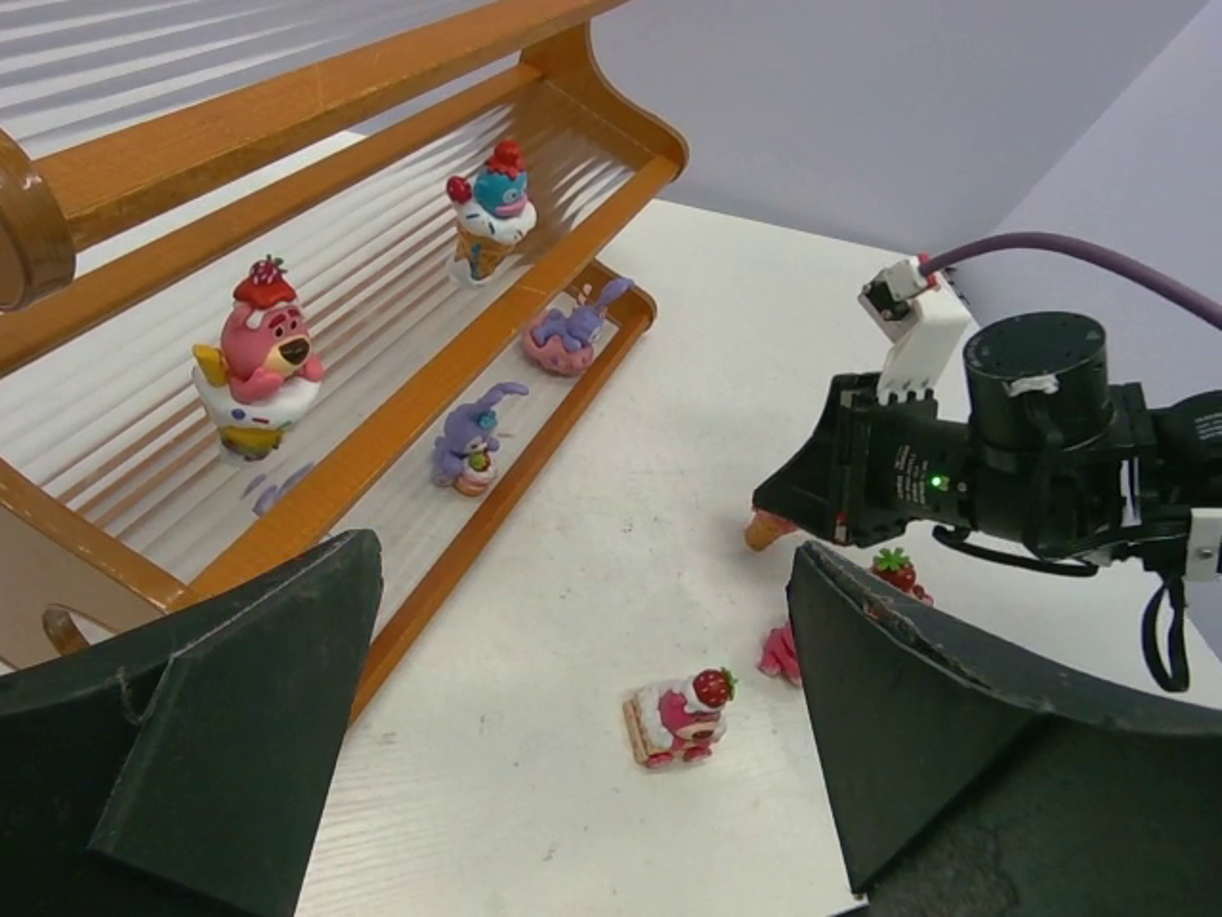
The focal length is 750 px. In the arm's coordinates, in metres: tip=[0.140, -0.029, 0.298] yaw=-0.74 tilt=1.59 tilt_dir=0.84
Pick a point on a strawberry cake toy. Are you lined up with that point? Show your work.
Strawberry cake toy: at (256, 383)
Going straight down, the gripper lands at: (359, 864)
Offset right in the picture ~ -0.087 m
Offset up in the picture ~ 0.095 m
Picture right, in the arm's axes = (cos(yaw), sin(yaw)) = (cos(-0.74), sin(-0.74)) = (0.738, -0.674)
Picture up, in the arm's axes = (-sin(yaw), cos(yaw)) = (0.674, 0.738)
Move = offset right * picture right + offset up * picture up = -0.087 * (0.738, -0.674) + 0.095 * (0.674, 0.738) = (0.000, 0.129) m
Goal = tip + move = (0.140, -0.029) + (0.000, 0.129) = (0.140, 0.100) m
Length of the move = sqrt(0.000**2 + 0.129**2) = 0.129 m
Lined up (within 0.02 m)? 0.129 >= 0.02, so no
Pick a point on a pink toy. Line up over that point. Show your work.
Pink toy: at (264, 335)
Going straight down, the gripper lands at: (359, 864)
Offset right in the picture ~ -0.087 m
Offset up in the picture ~ 0.104 m
Picture right, in the arm's axes = (cos(yaw), sin(yaw)) = (cos(-0.74), sin(-0.74)) = (0.738, -0.674)
Picture up, in the arm's axes = (-sin(yaw), cos(yaw)) = (0.674, 0.738)
Move = offset right * picture right + offset up * picture up = -0.087 * (0.738, -0.674) + 0.104 * (0.674, 0.738) = (0.006, 0.135) m
Goal = tip + move = (0.140, -0.029) + (0.006, 0.135) = (0.146, 0.106) m
Length of the move = sqrt(0.006**2 + 0.135**2) = 0.135 m
Lined up to begin with (within 0.02 m)? 0.135 >= 0.02, so no
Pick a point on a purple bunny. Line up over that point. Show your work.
Purple bunny: at (468, 430)
Going straight down, the gripper lands at: (359, 864)
Offset right in the picture ~ 0.005 m
Offset up in the picture ~ 0.238 m
Picture right, in the arm's axes = (cos(yaw), sin(yaw)) = (cos(-0.74), sin(-0.74)) = (0.738, -0.674)
Picture up, in the arm's axes = (-sin(yaw), cos(yaw)) = (0.674, 0.738)
Move = offset right * picture right + offset up * picture up = 0.005 * (0.738, -0.674) + 0.238 * (0.674, 0.738) = (0.164, 0.172) m
Goal = tip + move = (0.140, -0.029) + (0.164, 0.172) = (0.304, 0.143) m
Length of the move = sqrt(0.164**2 + 0.172**2) = 0.238 m
Lined up to begin with (within 0.02 m)? 0.238 >= 0.02, so no
